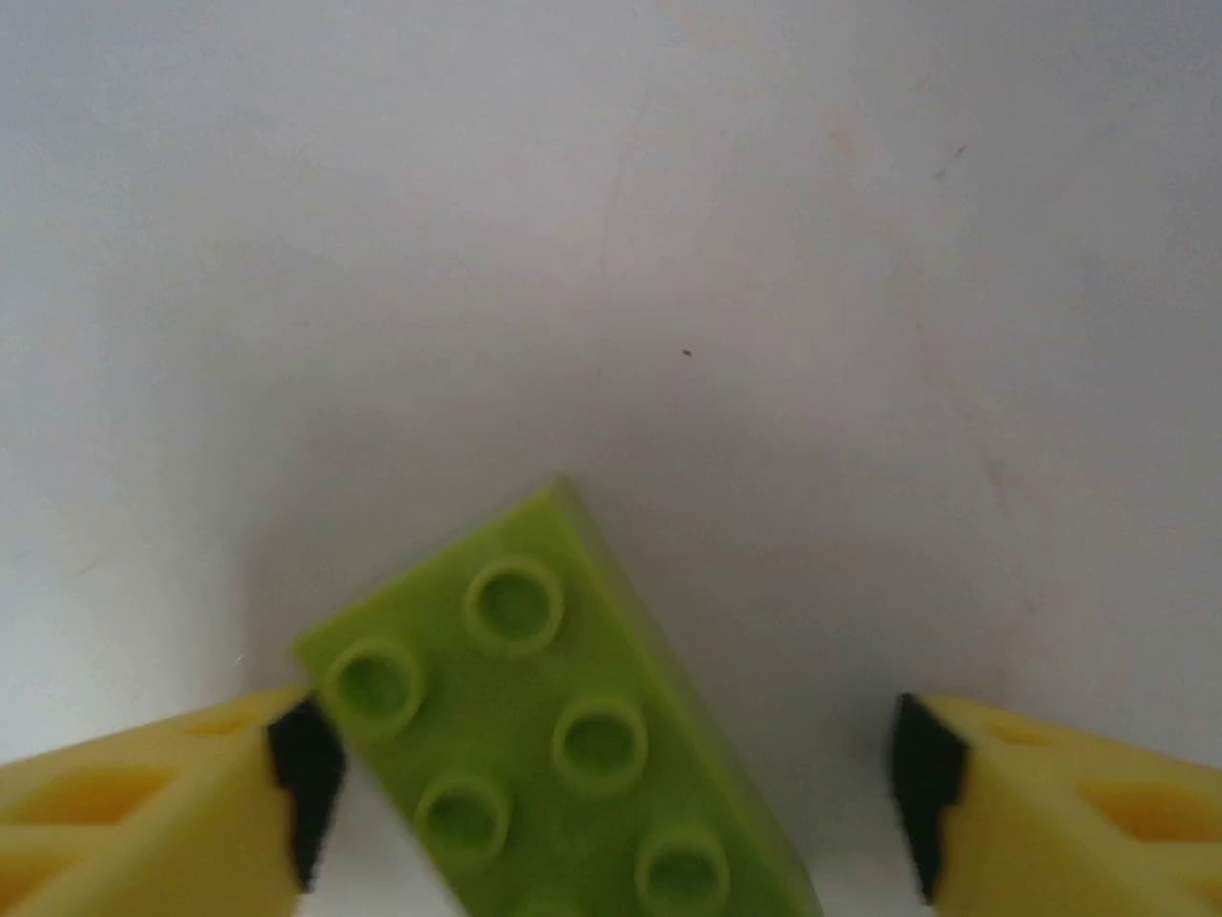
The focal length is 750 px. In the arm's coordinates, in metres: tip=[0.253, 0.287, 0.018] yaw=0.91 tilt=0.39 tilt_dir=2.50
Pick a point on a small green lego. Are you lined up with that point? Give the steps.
Small green lego: pixel (524, 717)
Where the gripper would land: (618, 727)
Offset right in the picture ≈ -0.010 m
Offset up in the picture ≈ 0.009 m
Picture right, in the arm's axes = (cos(yaw), sin(yaw)) = (cos(0.91), sin(0.91)) = (0.614, 0.790)
Picture up, in the arm's axes = (-sin(yaw), cos(yaw)) = (-0.790, 0.614)
Move = offset right × picture right + offset up × picture up = -0.010 × (0.614, 0.790) + 0.009 × (-0.790, 0.614) = (-0.013, -0.002) m
New position = tip + move = (0.253, 0.287) + (-0.013, -0.002) = (0.240, 0.285) m
Distance to move = √((-0.013)² + (-0.002)²) = 0.013 m
Lined up (within 0.02 m)? 0.013 < 0.02, so yes
